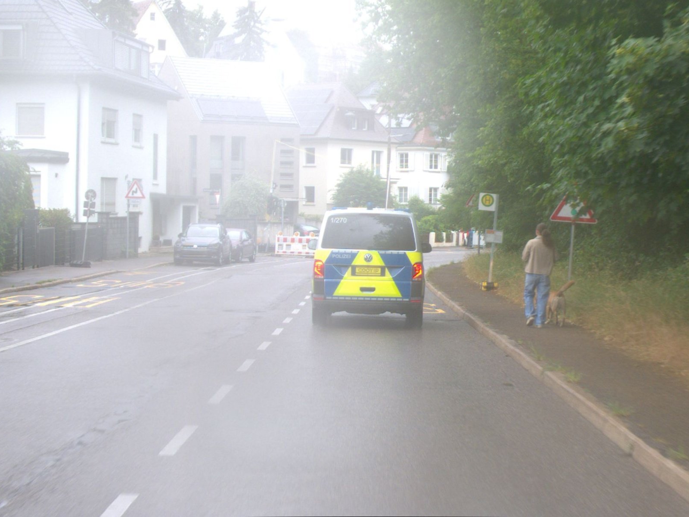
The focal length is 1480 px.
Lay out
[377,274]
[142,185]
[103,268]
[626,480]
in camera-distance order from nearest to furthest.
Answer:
1. [626,480]
2. [377,274]
3. [103,268]
4. [142,185]

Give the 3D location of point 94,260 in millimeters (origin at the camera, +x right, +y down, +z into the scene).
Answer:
(-8412, 46, 49857)

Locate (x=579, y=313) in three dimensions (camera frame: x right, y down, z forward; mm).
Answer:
(3697, 861, 23185)

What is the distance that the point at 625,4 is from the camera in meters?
15.4

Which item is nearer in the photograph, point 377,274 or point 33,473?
point 33,473

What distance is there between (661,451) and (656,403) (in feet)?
9.11

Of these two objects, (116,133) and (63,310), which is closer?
(63,310)

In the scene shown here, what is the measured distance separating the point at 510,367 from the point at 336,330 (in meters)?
6.24

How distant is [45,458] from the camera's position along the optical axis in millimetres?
10033

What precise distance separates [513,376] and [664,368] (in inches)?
64.9

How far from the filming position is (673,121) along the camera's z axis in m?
13.6

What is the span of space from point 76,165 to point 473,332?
129 ft

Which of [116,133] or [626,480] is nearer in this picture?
[626,480]

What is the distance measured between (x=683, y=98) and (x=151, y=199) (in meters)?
47.1

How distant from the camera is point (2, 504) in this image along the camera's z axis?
8477 mm

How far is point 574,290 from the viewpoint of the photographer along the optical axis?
27452 millimetres

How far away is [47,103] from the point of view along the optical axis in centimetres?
6060

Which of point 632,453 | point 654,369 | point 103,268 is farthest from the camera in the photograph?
point 103,268

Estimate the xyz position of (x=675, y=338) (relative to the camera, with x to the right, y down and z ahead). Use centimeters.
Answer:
(390, 94, 1735)

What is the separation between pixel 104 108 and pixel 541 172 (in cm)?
2882

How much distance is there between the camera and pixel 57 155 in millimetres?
59615

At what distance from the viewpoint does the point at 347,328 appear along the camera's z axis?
23.6 meters

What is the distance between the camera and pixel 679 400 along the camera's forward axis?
42.4ft
